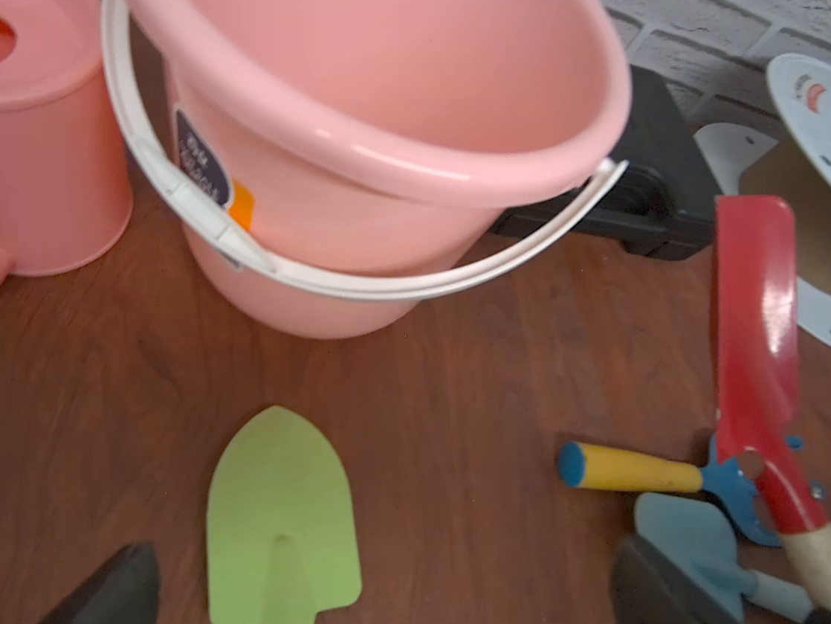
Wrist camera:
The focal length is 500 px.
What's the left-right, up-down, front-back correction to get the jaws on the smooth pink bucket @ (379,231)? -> Left: 0.3 centimetres, up: 1.6 centimetres and forward: 11.1 centimetres
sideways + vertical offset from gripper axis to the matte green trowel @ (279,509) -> Left: 5.5 centimetres and down: 12.7 centimetres
